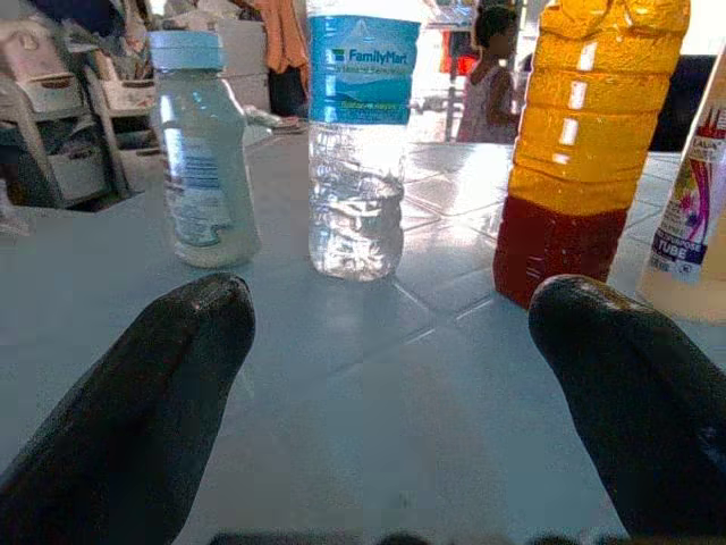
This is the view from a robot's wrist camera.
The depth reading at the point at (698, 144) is 0.238 m.
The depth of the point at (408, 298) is 0.277 m.
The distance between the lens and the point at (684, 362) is 0.066 m.
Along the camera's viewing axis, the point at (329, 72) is 0.236 m out.
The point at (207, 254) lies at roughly 0.292 m from the camera.
